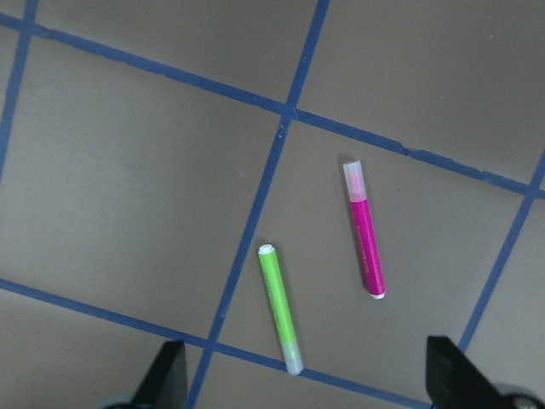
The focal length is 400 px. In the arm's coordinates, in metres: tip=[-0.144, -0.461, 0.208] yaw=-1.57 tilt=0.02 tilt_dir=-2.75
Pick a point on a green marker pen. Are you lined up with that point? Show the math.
Green marker pen: at (267, 253)
Where the gripper would land: (286, 237)
Gap right in the image ≈ -0.017 m
Gap up in the image ≈ -0.012 m
Image right, in the arm's axes = (cos(yaw), sin(yaw)) = (cos(-1.57), sin(-1.57)) = (0.001, -1.000)
Image up, in the arm's axes = (-sin(yaw), cos(yaw)) = (1.000, 0.001)
Move = gap right × image right + gap up × image up = -0.017 × (0.001, -1.000) + (-0.012) × (1.000, 0.001) = (-0.012, 0.017) m
Target = tip + move = (-0.144, -0.461) + (-0.012, 0.017) = (-0.156, -0.444) m
Length of the move = √((-0.012)² + 0.017²) = 0.021 m
Lined up (within 0.02 m)? 0.021 ≥ 0.02, so no
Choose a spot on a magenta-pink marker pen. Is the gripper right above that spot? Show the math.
Magenta-pink marker pen: at (371, 268)
Where the gripper would land: (286, 237)
Gap right in the image ≈ 0.078 m
Gap up in the image ≈ -0.028 m
Image right, in the arm's axes = (cos(yaw), sin(yaw)) = (cos(-1.57), sin(-1.57)) = (0.001, -1.000)
Image up, in the arm's axes = (-sin(yaw), cos(yaw)) = (1.000, 0.001)
Move = gap right × image right + gap up × image up = 0.078 × (0.001, -1.000) + (-0.028) × (1.000, 0.001) = (-0.028, -0.078) m
Target = tip + move = (-0.144, -0.461) + (-0.028, -0.078) = (-0.172, -0.539) m
Length of the move = √((-0.028)² + (-0.078)²) = 0.083 m
Lined up (within 0.02 m)? 0.083 ≥ 0.02, so no
